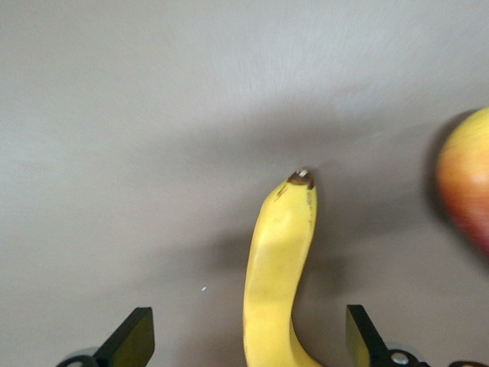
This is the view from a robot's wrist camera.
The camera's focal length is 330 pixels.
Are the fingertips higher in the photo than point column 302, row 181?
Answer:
no
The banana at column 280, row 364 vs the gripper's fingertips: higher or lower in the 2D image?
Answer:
lower
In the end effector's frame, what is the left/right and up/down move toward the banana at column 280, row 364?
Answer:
15 mm to the right / 53 mm down
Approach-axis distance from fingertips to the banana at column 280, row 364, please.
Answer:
40 mm
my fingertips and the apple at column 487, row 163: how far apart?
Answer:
138 mm
